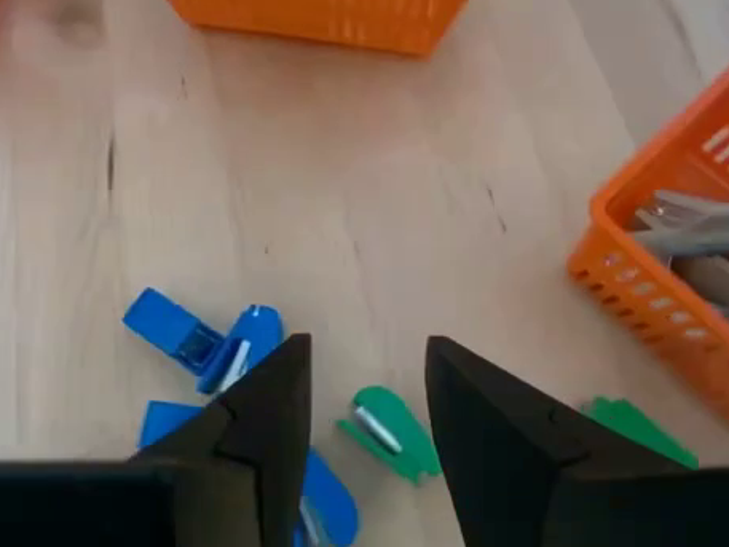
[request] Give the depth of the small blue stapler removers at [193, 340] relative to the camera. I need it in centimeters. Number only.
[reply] 18.7
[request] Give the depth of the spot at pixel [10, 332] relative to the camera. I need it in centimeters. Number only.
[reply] 20.0
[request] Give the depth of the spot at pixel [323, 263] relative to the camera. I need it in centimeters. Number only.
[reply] 22.1
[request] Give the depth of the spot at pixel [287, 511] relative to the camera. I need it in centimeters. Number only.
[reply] 7.7
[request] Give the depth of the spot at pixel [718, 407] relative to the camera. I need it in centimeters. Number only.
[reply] 21.3
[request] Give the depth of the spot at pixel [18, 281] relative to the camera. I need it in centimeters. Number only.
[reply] 20.7
